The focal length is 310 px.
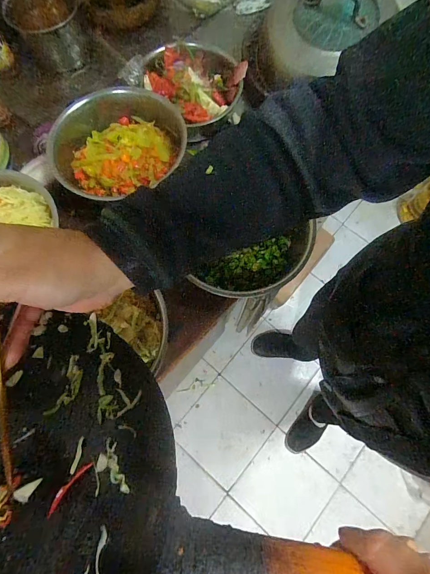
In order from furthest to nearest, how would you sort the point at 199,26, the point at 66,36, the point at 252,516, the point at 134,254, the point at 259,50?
the point at 252,516
the point at 199,26
the point at 66,36
the point at 259,50
the point at 134,254

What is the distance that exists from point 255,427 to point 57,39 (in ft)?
4.633

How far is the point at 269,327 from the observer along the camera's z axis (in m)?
1.366

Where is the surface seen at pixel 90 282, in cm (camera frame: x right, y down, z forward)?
(-9.0, -0.3, 22.8)

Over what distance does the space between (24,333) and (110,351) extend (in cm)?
8.6

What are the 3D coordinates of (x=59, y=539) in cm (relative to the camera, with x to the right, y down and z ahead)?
(-12.2, 19.9, 25.5)

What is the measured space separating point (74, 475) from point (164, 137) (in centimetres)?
50.8

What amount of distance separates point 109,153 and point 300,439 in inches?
46.34

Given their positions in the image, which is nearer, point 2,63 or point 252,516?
point 2,63

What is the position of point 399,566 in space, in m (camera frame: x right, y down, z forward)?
(0.102, 0.154, 0.177)

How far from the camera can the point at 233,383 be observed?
4.479 ft

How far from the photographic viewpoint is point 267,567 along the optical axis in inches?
7.53

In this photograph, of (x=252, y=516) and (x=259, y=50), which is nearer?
(x=259, y=50)

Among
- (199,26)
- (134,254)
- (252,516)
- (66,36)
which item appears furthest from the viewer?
(252,516)

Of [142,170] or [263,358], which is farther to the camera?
[263,358]

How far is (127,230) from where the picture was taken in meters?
0.465

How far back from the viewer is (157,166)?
52.9cm

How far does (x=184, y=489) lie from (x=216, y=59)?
4.459 ft

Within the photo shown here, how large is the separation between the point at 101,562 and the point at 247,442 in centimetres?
117.0

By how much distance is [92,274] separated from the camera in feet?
0.743

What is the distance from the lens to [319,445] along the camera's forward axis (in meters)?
1.291

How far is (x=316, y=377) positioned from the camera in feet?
4.412

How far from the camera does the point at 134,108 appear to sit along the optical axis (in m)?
0.554
